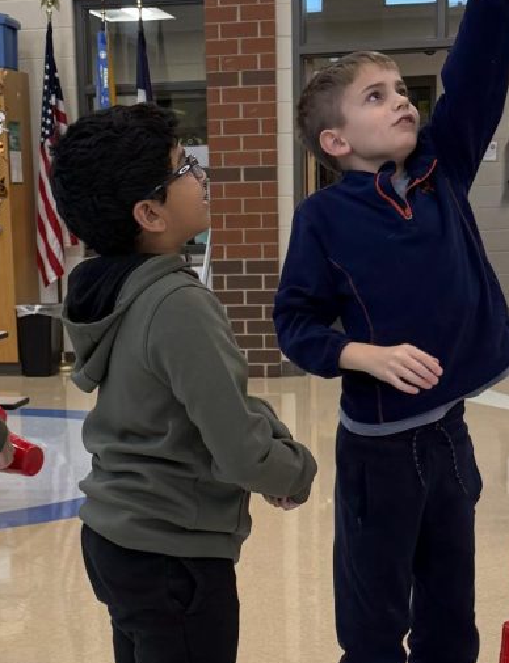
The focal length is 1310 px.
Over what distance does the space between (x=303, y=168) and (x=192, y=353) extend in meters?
7.92

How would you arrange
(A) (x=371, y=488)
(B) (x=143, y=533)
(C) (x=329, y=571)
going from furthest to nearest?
1. (C) (x=329, y=571)
2. (A) (x=371, y=488)
3. (B) (x=143, y=533)

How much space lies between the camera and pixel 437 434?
2.09m

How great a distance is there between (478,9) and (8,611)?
2.61 metres

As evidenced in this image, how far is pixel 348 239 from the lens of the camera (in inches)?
82.2

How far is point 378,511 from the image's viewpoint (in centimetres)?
207

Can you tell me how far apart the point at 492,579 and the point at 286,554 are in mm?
781

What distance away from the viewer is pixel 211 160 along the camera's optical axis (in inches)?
375

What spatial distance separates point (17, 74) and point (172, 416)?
8.28 meters

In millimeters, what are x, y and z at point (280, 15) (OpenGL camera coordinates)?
(181, 2179, -9342)

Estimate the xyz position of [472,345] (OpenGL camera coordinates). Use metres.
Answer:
(0.35, -0.02, -2.08)

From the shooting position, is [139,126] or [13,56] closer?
[139,126]

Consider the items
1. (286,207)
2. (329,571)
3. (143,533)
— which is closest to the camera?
(143,533)

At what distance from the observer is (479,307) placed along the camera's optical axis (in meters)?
2.09

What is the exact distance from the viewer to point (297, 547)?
15.5ft

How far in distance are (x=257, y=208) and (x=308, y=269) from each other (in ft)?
24.2

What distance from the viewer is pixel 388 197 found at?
2.09 metres

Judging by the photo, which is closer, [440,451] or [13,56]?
[440,451]

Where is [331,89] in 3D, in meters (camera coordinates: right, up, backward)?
(0.12, 0.38, -2.14)

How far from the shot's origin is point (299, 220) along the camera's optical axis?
7.20ft

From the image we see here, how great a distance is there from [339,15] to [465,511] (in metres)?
9.28

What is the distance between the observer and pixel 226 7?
30.5 ft

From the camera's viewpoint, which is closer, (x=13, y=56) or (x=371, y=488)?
(x=371, y=488)
